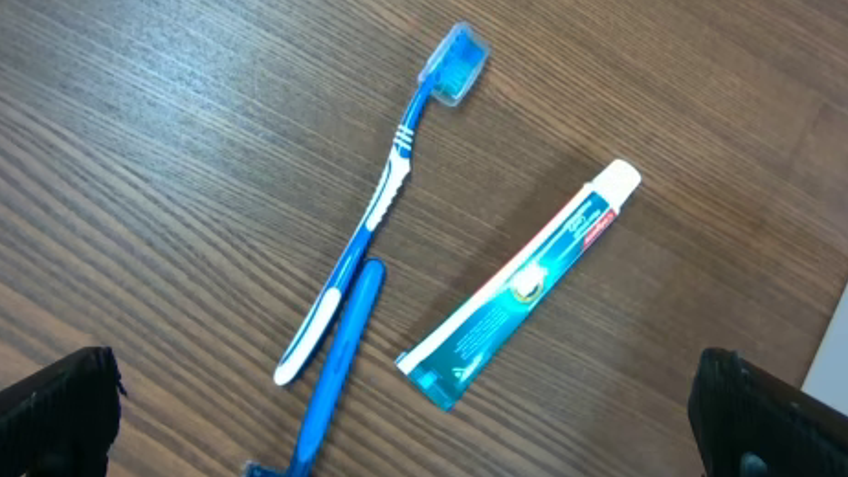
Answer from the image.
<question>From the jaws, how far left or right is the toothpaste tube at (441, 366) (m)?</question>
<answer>right: 0.016m</answer>
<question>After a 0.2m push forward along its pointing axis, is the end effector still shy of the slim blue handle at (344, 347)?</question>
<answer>nope</answer>
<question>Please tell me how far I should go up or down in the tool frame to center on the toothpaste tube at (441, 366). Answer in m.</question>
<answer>down: 0.130m</answer>
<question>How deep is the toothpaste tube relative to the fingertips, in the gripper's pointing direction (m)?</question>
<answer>0.134m</answer>
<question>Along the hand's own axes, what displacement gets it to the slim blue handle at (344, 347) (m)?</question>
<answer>left: 0.028m, down: 0.116m, forward: 0.131m</answer>
